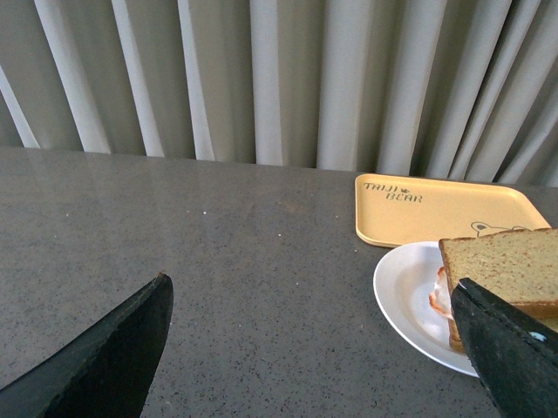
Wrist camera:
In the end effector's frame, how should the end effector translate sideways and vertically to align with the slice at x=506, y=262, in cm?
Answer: Right 23.8 centimeters and down 16.4 centimeters
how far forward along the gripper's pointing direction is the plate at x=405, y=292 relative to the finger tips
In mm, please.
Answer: 238 millimeters
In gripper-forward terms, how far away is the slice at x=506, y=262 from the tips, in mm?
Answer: 220 millimeters
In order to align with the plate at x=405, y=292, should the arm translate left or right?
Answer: Right
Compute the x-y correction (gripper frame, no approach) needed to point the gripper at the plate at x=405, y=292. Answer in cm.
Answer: Right 14.5 centimeters and down 22.2 centimeters
